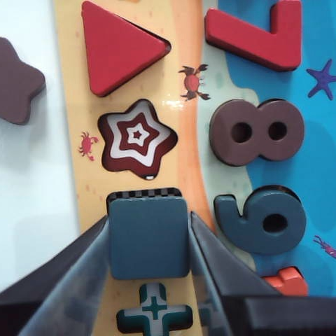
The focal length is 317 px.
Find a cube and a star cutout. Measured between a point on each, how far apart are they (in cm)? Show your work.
Cube: pixel (149, 236), depth ≈ 12.0 cm
Star cutout: pixel (139, 146), depth ≈ 13.5 cm
Offset across the image ≈ 3.6 cm
Depth offset = 13.5 − 12.0 = 1.5 cm
Distance = √(offset across the image² + depth offset²) = √(3.6² + 1.5²) = 3.9 cm
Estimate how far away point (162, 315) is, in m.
0.146
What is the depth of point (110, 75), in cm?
12.1
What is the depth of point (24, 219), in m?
0.133
